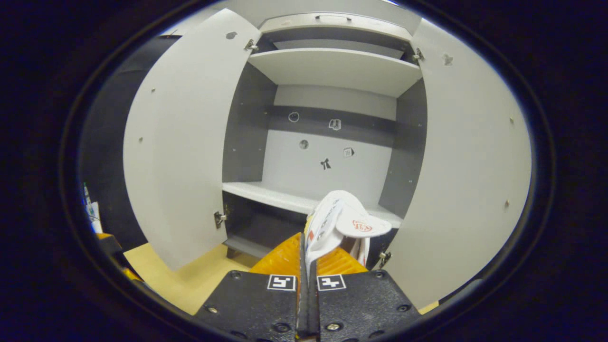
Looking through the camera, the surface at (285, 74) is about 0.436 m away.
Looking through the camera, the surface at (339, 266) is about 0.086 m away.
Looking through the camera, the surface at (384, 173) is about 0.512 m away.
